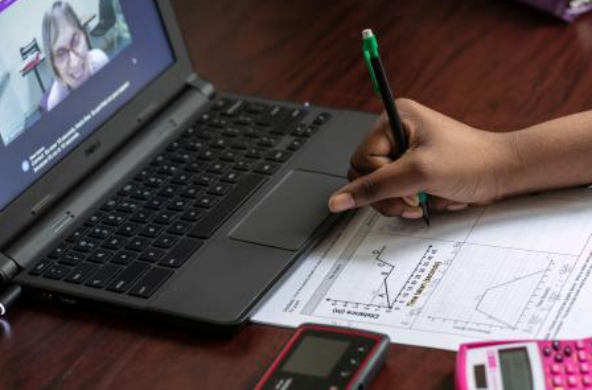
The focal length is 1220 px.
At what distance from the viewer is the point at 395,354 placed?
1.08 m

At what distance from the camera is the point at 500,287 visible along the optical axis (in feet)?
3.67

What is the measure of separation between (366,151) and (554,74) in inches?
13.0

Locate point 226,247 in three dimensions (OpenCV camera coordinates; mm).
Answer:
(-70, 53, 1225)

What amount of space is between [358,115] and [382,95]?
0.20 metres

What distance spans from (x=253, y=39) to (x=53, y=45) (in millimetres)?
404

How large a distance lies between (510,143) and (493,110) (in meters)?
0.16

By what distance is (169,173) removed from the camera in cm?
136

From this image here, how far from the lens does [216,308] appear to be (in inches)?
45.1

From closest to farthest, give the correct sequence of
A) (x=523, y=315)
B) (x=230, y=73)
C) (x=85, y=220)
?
(x=523, y=315), (x=85, y=220), (x=230, y=73)

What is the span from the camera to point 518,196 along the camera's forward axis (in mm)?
1236

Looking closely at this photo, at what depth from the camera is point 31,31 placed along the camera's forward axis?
1.28m

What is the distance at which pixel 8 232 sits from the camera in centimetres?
125

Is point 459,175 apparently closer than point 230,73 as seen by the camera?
Yes

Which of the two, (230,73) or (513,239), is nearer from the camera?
(513,239)

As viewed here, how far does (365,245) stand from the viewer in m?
1.22

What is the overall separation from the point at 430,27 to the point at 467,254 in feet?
1.68

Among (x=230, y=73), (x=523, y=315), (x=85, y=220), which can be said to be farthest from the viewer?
(x=230, y=73)

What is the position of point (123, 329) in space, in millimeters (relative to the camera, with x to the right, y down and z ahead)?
(-167, 130, 1183)

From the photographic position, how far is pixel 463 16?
5.29ft

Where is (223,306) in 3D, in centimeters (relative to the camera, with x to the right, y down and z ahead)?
(-7, 10, 115)

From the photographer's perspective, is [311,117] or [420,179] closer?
[420,179]

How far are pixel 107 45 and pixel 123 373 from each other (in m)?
0.42
